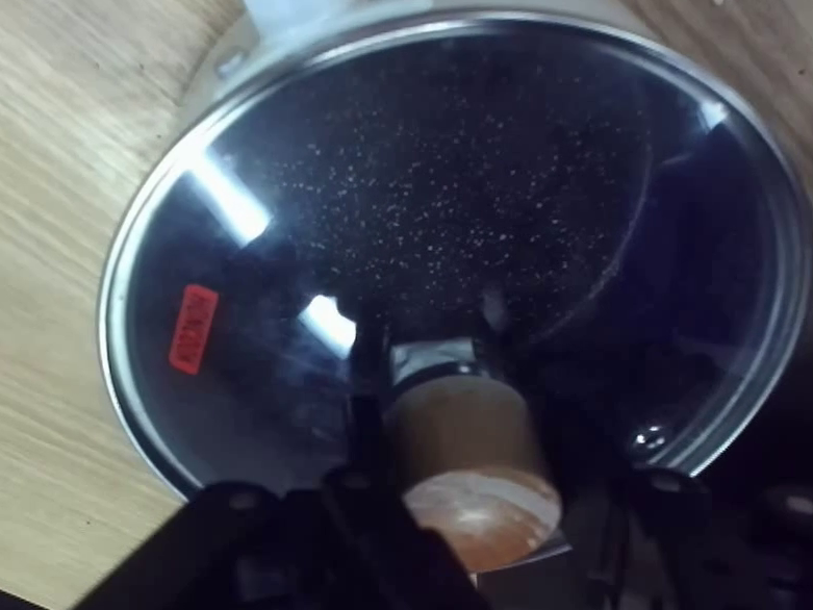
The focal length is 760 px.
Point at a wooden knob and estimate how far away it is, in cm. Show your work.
Pixel: (479, 493)
Opposite edges: (439, 379), (506, 564)
Apparent size = √((506 − 439)² + (564 − 379)²) = 197 px
True size ≈ 4.2 cm
Distance = focal length × true size / apparent size = 760 × 4.2 / 197 = 16.2 cm
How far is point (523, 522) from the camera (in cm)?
15.6
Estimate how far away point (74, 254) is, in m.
0.26
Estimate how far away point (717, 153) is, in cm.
15.5
